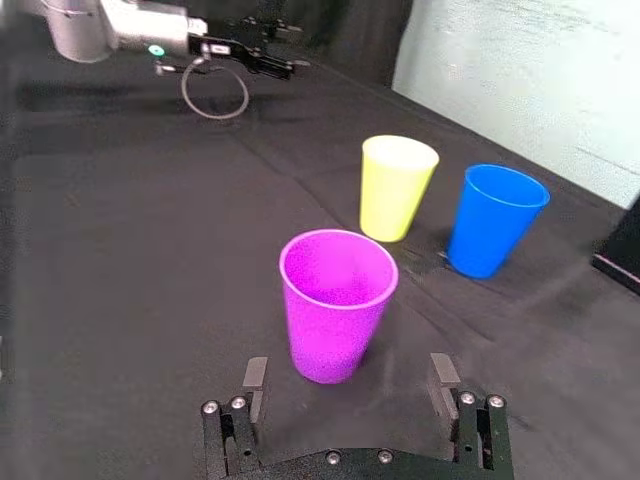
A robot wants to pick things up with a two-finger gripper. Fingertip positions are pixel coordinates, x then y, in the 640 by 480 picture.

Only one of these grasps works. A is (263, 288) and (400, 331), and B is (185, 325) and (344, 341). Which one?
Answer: A

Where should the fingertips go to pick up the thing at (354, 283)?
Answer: [[261, 290], [405, 315]]

